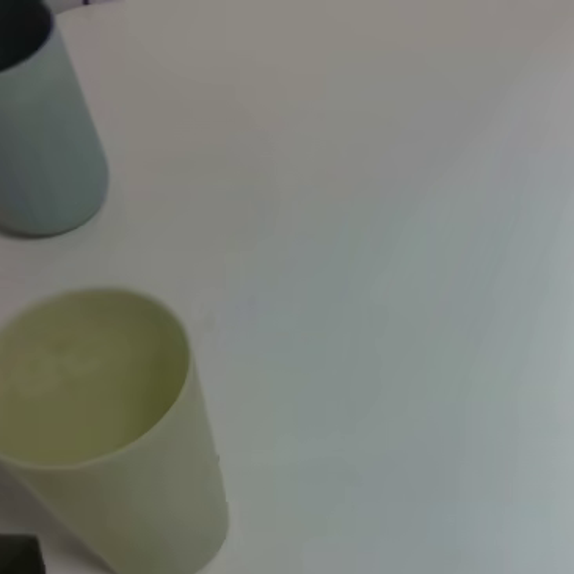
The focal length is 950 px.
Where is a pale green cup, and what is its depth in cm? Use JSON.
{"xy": [83, 392], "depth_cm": 36.5}
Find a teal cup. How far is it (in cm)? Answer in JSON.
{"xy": [3, 93], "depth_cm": 42.3}
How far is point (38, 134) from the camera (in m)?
0.45
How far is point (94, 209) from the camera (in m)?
0.51
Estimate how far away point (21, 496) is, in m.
0.42
